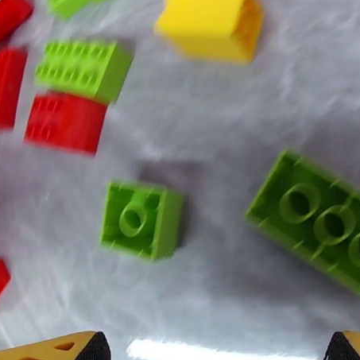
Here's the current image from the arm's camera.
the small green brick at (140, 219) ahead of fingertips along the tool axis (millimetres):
72
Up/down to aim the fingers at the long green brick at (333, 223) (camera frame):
up
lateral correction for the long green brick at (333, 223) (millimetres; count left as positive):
-43
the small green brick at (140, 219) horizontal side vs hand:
left
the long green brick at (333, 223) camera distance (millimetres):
122
